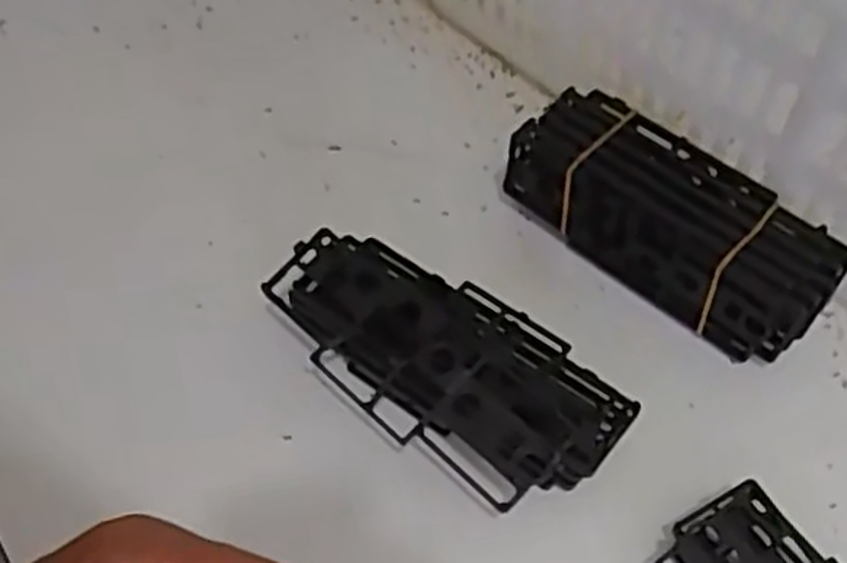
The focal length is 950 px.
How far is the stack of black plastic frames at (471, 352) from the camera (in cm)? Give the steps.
Edges: (286, 260), (597, 471)
Physical size ≈ 13.6 cm
Size in pixels = √((597 - 286)² + (471 - 260)²) = 376 px
Distance = focal length · physical size / size in pixels = 950 · 13.6 / 376 = 34.4 cm
